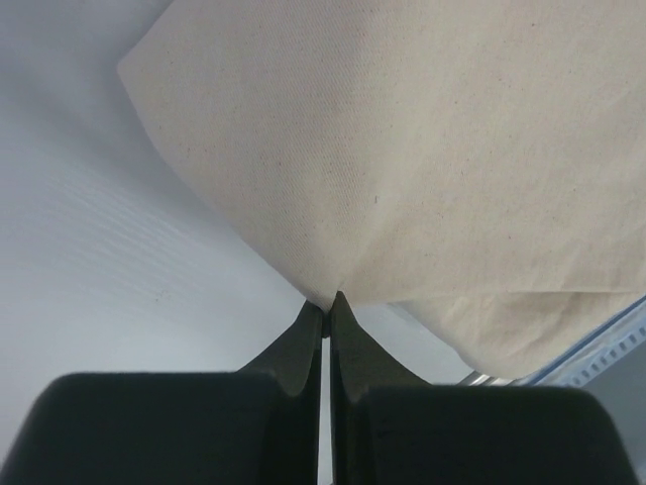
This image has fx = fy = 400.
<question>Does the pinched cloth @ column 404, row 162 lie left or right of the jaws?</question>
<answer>Right, that's it.</answer>
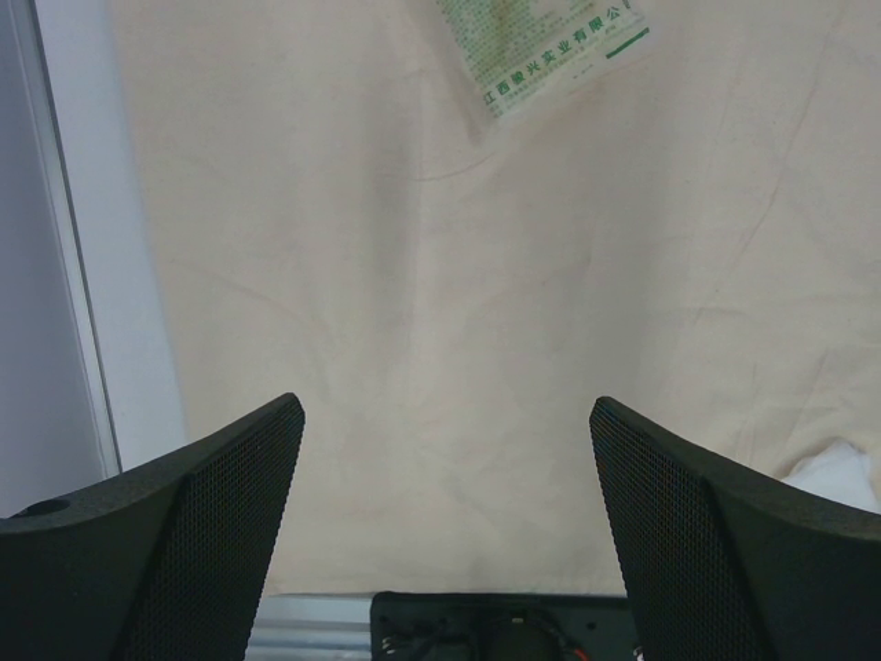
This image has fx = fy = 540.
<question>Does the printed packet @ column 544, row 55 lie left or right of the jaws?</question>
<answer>Right, that's it.</answer>
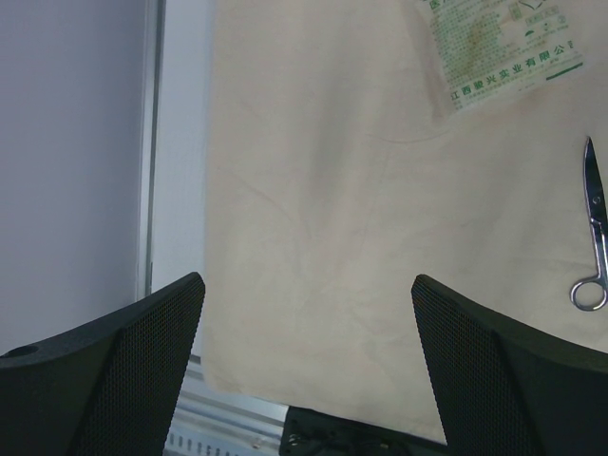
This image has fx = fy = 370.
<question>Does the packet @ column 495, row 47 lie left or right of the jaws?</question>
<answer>Right, that's it.</answer>
